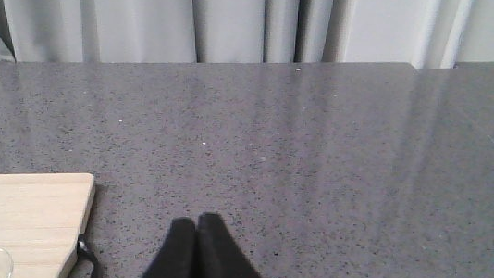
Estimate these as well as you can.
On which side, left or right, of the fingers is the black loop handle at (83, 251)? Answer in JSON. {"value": "left"}
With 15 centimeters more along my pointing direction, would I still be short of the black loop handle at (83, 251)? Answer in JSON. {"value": true}
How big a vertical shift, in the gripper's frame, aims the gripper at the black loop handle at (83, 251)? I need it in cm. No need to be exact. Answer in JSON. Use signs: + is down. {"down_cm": 15}
